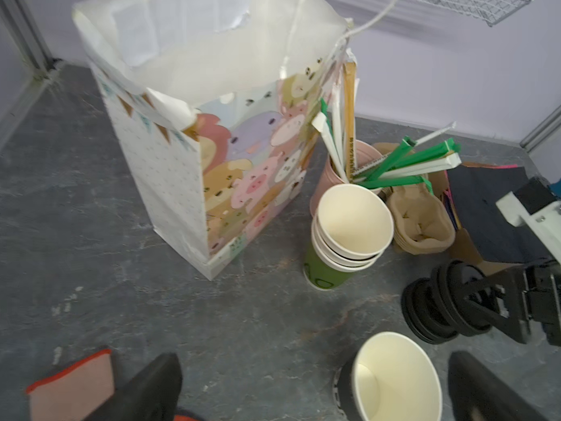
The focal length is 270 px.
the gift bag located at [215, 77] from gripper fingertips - 32.1 cm
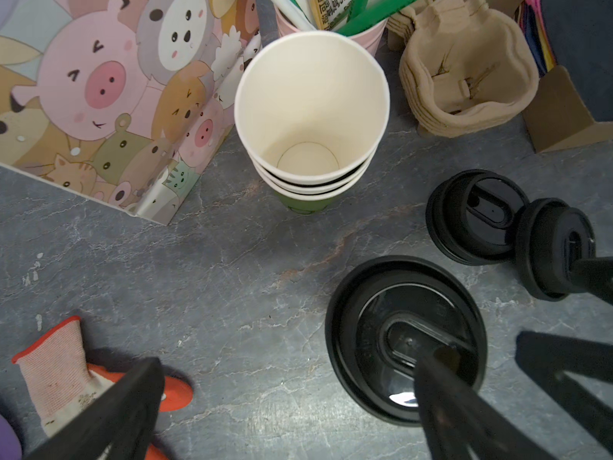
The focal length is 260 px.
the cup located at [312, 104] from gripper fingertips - 16.4 cm
